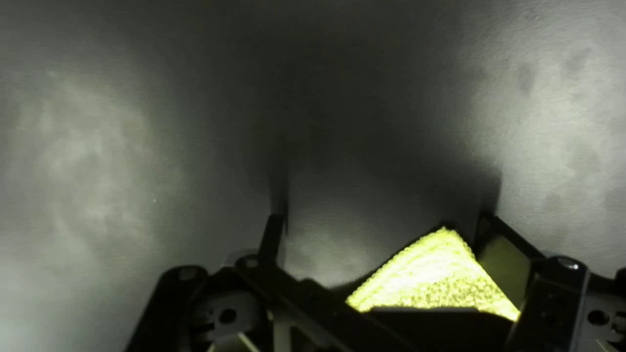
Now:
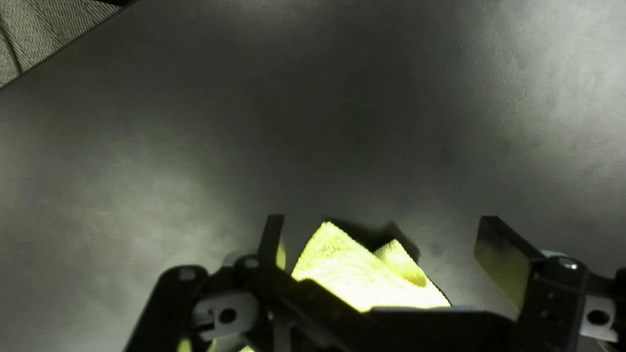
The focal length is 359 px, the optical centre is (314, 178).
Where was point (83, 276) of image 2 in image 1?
[62, 210]
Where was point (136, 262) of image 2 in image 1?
[153, 213]
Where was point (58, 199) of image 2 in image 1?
[67, 88]
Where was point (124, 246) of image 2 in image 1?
[145, 186]
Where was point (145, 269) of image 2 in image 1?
[161, 225]
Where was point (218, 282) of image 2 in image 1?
on the gripper
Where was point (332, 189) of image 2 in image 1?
[469, 198]
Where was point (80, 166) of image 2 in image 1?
[124, 50]
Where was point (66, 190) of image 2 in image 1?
[85, 79]
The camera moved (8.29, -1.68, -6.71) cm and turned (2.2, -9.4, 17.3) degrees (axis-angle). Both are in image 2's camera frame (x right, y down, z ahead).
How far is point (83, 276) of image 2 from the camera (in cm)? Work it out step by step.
In image 1: (62, 210)
Lens distortion: small
Corrected for the turn = (62, 210) rotated by (-2.2, 9.4, -17.3) degrees = (160, 280)
Shift in x = 160 - 83 = 77 px
Pixels from centre = 160 - 314 = -154 px
Depth = (focal length * move right - pixels from centre * move ahead) / shift = (359 * 8.29 - (-154) * (-6.71)) / 77 = (2976.11 - 1033.34) / 77 = 1942.77 / 77 = 25.2 cm
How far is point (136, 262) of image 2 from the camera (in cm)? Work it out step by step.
In image 1: (153, 213)
Lens distortion: small
Corrected for the turn = (153, 213) rotated by (-2.2, 9.4, -17.3) degrees = (236, 260)
Shift in x = 236 - 136 = 100 px
Pixels from centre = 236 - 314 = -78 px
Depth = (focal length * move right - pixels from centre * move ahead) / shift = (359 * 8.29 - (-78) * (-6.71)) / 100 = (2976.11 - 523.38) / 100 = 2452.73 / 100 = 24.5 cm
